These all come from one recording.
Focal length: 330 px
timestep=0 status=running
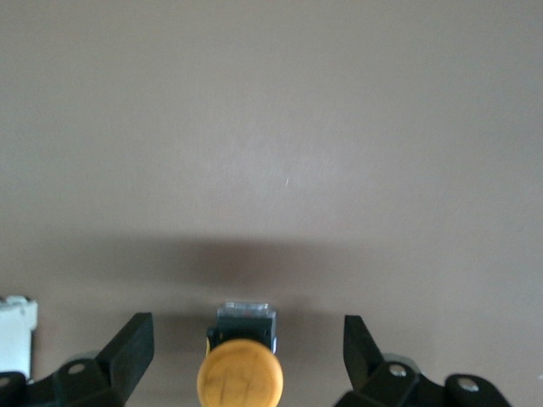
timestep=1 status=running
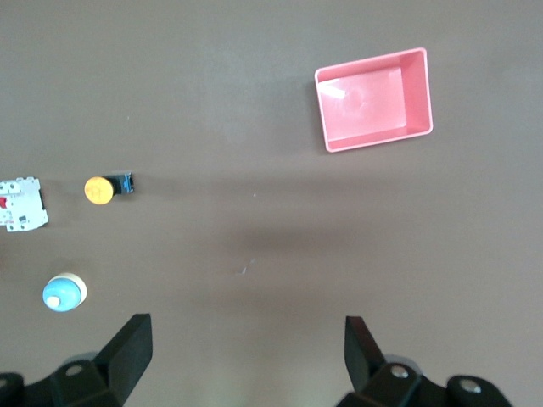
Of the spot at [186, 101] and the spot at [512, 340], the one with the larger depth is the spot at [512, 340].
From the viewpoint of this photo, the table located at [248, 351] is 60.4 cm away.
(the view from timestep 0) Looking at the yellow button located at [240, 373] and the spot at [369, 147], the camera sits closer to the yellow button located at [240, 373].
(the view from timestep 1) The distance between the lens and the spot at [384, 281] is 56.7 cm.
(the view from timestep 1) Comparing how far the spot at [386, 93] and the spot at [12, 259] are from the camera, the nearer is the spot at [386, 93].
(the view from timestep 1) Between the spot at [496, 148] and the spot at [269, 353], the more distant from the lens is the spot at [269, 353].
